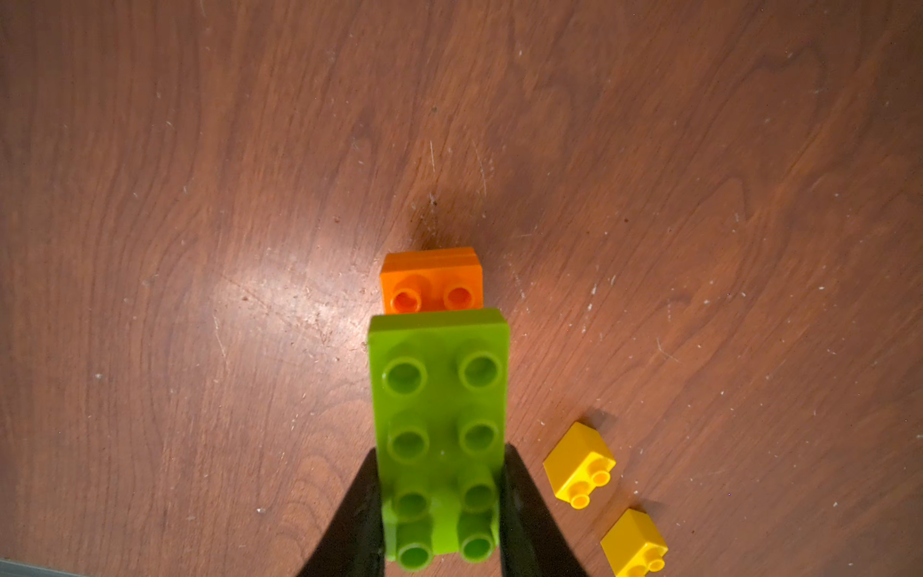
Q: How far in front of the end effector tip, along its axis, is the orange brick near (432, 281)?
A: 3.1 cm
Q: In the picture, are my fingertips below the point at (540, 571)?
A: no
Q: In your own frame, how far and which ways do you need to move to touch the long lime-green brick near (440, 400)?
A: 0.2 cm left; 3.0 cm up; 0.6 cm back
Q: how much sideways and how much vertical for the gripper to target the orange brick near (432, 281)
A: 0.5 cm left; 4.2 cm up
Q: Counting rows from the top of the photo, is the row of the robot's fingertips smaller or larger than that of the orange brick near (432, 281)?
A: larger
